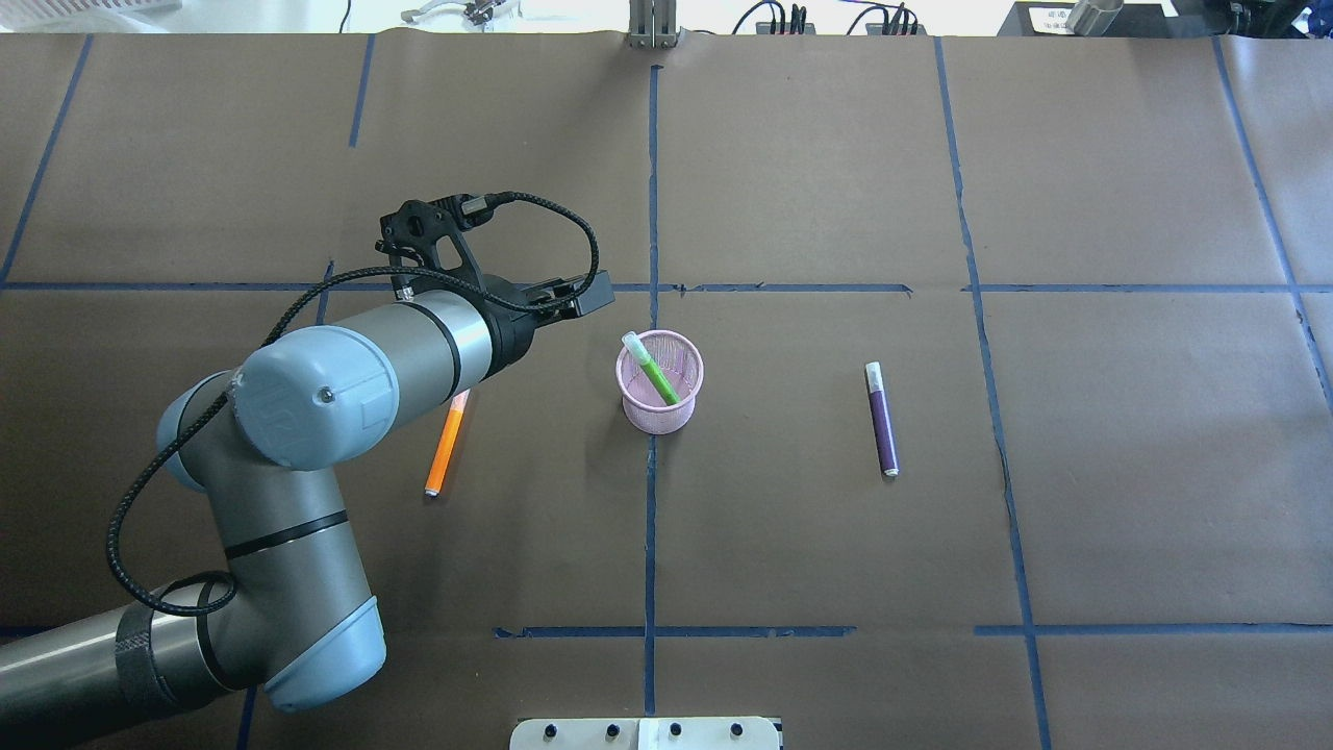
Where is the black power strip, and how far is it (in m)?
(777, 24), 1.135 m
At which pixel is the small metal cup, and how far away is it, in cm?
(1091, 18), 107.4 cm
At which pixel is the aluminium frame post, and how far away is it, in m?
(652, 23), 0.992 m
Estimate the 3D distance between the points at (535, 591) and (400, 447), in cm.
22.7
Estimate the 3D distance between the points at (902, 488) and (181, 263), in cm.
90.5
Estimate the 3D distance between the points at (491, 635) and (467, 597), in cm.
4.7
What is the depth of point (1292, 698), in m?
0.738
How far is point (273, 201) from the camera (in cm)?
93.5
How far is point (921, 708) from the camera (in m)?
0.735
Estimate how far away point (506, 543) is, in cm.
78.9
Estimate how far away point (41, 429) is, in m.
0.823
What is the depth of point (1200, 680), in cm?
74.4
